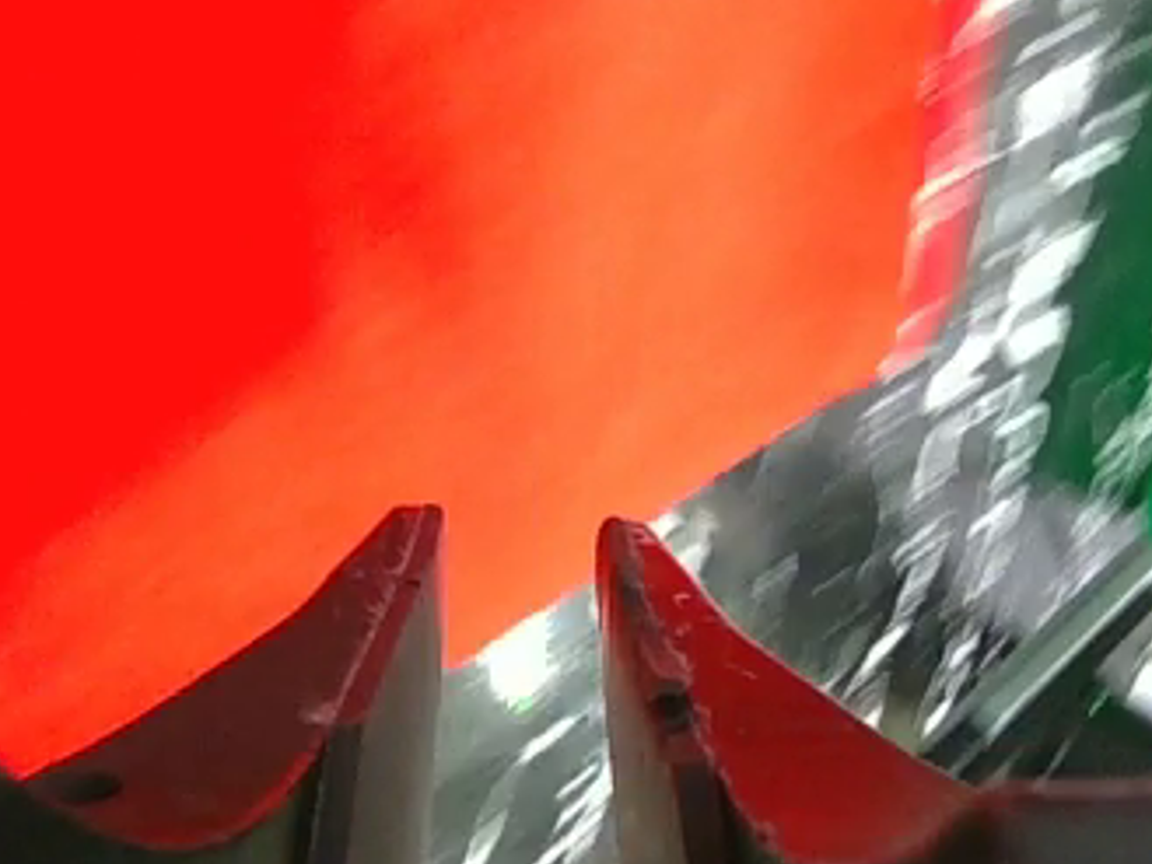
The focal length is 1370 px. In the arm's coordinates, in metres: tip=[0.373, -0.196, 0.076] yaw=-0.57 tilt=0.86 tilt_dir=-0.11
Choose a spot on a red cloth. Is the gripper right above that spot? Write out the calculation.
Red cloth: pixel (124, 54)
Spot straight below the gripper: (267, 396)
Gap right in the picture ≈ -0.015 m
Gap up in the picture ≈ 0.049 m
Picture right, in the arm's axes = (cos(yaw), sin(yaw)) = (cos(-0.57), sin(-0.57)) = (0.842, -0.540)
Picture up, in the arm's axes = (-sin(yaw), cos(yaw)) = (0.540, 0.842)
Move = gap right × picture right + gap up × picture up = -0.015 × (0.842, -0.540) + 0.049 × (0.540, 0.842) = (0.014, 0.049) m
Target = tip + move = (0.373, -0.196) + (0.014, 0.049) = (0.387, -0.147) m
Length of the move = √(0.014² + 0.049²) = 0.051 m
Lined up (within 0.02 m)? 0.051 ≥ 0.02, so no
